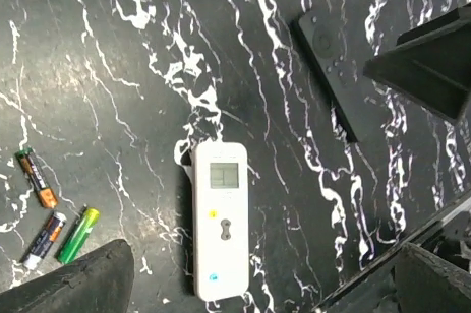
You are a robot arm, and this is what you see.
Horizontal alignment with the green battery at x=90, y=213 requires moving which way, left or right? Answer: I'd say left.
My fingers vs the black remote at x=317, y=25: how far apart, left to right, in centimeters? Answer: Approximately 5.1 cm to the right.
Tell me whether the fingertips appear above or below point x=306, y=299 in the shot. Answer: The fingertips appear above point x=306, y=299 in the shot.
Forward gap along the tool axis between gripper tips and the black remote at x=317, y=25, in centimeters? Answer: 33.5 cm or so.
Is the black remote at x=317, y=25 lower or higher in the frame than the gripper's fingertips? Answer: In the frame, the black remote at x=317, y=25 appears higher than the gripper's fingertips.
